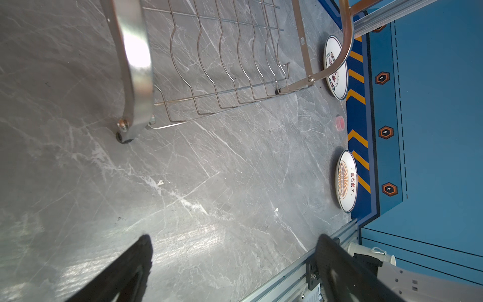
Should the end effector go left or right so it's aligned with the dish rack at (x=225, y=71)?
left

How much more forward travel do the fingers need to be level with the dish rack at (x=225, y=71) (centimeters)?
25.0

